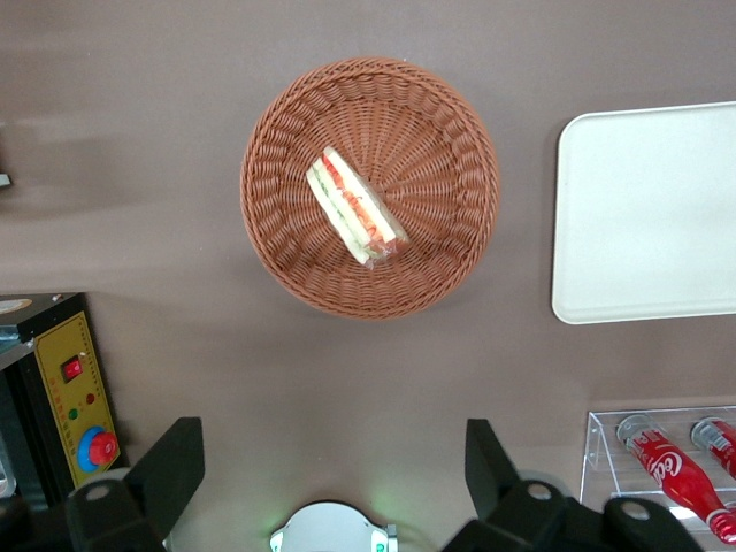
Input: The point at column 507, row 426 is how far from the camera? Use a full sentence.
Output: From the look of it, the point at column 507, row 426 is 65.4 centimeters from the camera.
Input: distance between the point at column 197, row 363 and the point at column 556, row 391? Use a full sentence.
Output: The real-world distance between the point at column 197, row 363 and the point at column 556, row 391 is approximately 51.3 centimeters.
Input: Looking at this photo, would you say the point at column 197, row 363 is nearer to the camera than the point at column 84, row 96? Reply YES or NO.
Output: NO
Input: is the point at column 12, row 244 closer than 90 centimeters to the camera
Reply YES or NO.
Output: YES
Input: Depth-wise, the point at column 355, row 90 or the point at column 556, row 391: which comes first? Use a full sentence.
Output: Depth-wise, of the point at column 355, row 90 and the point at column 556, row 391, the nearer is the point at column 355, row 90.
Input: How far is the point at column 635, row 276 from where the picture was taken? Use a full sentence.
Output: The distance from the camera to the point at column 635, row 276 is 58.1 centimeters.
